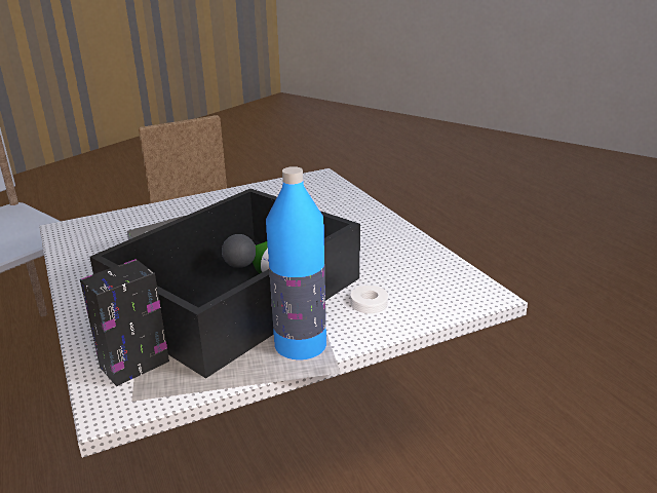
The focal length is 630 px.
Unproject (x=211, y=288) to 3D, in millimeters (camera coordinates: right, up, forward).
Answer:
(-229, -82, 1232)

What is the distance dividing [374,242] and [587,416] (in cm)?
92.6

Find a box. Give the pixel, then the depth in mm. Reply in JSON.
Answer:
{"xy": [125, 320], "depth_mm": 946}

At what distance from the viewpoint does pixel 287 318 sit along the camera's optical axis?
99.8 centimetres

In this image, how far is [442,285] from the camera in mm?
1235

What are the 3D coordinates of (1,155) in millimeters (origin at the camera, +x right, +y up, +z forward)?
(-1092, 304, 2056)

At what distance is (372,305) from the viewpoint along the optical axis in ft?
3.746

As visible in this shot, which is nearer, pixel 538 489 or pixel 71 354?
pixel 71 354

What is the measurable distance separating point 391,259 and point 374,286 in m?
0.147

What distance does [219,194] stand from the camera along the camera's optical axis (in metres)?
1.665

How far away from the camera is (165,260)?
123.1 centimetres

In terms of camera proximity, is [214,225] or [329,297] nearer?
[329,297]

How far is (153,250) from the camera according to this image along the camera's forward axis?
1.200 metres

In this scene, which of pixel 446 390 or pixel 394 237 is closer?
pixel 394 237

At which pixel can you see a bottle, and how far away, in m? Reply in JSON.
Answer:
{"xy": [297, 270], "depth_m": 0.955}

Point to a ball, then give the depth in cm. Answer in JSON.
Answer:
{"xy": [238, 251], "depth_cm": 119.6}

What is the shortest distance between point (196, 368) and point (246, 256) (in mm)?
275

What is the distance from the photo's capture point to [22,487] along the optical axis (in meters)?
1.625

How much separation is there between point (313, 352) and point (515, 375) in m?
1.181

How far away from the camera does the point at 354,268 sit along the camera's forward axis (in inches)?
48.71
